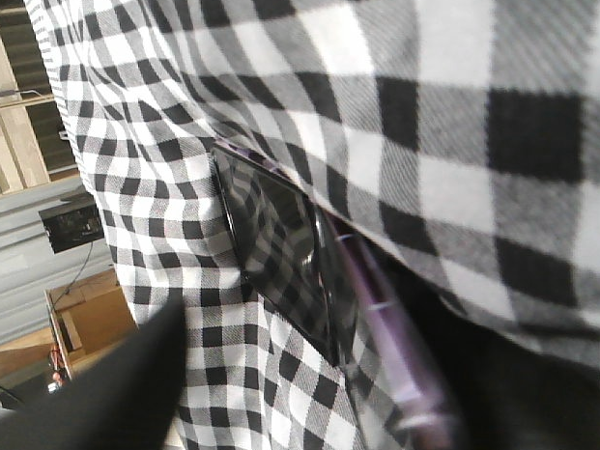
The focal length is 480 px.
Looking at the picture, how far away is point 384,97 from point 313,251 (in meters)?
0.073

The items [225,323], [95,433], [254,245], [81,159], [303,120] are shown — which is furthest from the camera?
[81,159]

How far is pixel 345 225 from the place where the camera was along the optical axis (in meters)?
0.106

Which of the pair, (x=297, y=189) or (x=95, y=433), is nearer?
(x=95, y=433)

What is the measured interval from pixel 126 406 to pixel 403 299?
0.054 meters

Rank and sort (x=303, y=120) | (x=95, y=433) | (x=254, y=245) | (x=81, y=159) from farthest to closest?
(x=81, y=159) > (x=254, y=245) > (x=303, y=120) > (x=95, y=433)

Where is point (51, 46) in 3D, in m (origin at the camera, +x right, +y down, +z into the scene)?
(-0.148, -0.106, 0.286)

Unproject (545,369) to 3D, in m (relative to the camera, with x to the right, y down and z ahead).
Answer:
(0.039, 0.023, 0.078)

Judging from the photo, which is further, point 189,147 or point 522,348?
point 189,147

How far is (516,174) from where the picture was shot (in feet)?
0.201

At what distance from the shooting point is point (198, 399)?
0.834 feet

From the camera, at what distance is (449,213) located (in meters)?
0.072

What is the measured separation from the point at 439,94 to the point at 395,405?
49 mm

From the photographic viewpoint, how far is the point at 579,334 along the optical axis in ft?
0.221

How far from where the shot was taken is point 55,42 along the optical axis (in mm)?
278

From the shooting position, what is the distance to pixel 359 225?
93mm

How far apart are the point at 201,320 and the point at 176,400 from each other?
14.7cm

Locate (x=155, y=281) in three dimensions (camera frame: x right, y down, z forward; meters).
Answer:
(-0.076, 0.030, 0.255)

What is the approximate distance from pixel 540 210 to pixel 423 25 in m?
0.028

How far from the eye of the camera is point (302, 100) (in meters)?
0.092

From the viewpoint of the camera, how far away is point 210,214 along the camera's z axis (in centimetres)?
22.1

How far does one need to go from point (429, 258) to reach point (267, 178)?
0.092 m

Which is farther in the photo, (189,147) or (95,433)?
(189,147)
